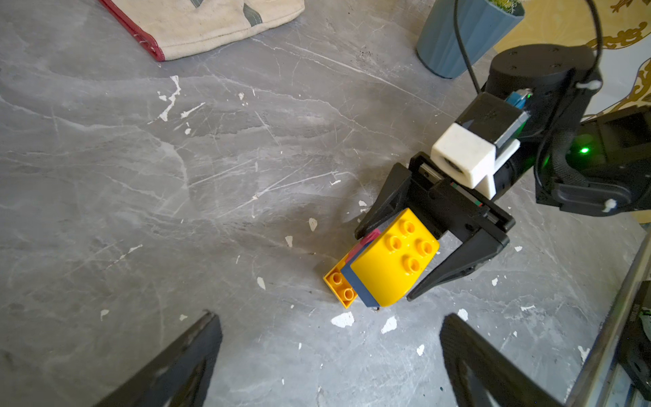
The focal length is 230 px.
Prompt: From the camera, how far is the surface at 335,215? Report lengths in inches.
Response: 9.9 inches.

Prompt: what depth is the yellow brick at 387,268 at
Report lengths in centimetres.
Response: 15.2 centimetres.

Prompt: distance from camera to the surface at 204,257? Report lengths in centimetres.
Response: 19.4 centimetres.

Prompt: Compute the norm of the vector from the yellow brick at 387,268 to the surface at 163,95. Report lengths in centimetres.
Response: 27.4 centimetres.

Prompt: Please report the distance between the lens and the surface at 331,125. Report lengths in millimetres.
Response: 302 millimetres.

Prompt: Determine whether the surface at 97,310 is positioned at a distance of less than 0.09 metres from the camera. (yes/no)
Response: No.

